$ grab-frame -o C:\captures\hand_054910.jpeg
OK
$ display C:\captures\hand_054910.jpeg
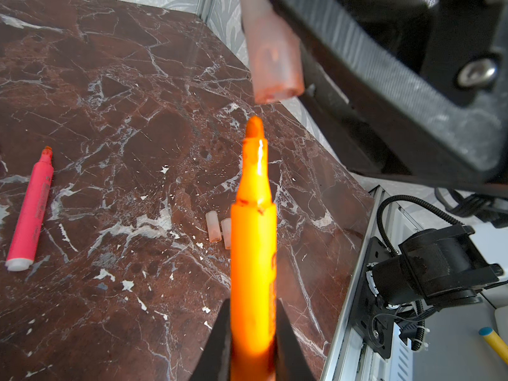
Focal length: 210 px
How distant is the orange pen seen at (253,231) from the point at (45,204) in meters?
Roughly 0.245 meters.

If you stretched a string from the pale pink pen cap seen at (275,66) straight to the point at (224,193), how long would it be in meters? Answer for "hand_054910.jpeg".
Roughly 0.273 meters.

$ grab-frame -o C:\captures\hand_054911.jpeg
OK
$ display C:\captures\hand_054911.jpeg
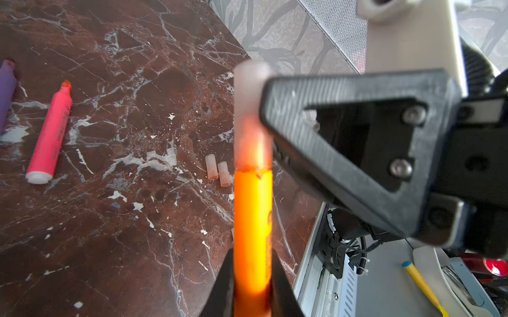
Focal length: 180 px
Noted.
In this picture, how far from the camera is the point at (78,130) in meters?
Roughly 0.202 meters.

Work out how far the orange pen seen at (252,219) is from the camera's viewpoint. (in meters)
Roughly 0.062 meters.

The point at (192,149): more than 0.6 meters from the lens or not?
No.

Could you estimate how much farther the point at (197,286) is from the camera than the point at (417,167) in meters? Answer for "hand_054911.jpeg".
Roughly 0.125 meters.

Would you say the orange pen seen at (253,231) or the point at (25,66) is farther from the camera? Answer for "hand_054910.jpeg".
The point at (25,66).

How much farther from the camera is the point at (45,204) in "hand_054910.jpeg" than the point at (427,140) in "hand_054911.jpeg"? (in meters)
0.132 meters.

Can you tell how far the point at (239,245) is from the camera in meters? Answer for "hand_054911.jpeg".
Roughly 0.064 meters.

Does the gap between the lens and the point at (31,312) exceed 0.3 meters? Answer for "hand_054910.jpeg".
No.

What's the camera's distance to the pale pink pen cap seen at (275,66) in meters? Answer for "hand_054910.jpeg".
Roughly 0.058 meters.

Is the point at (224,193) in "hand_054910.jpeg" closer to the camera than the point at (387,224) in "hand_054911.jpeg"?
No.

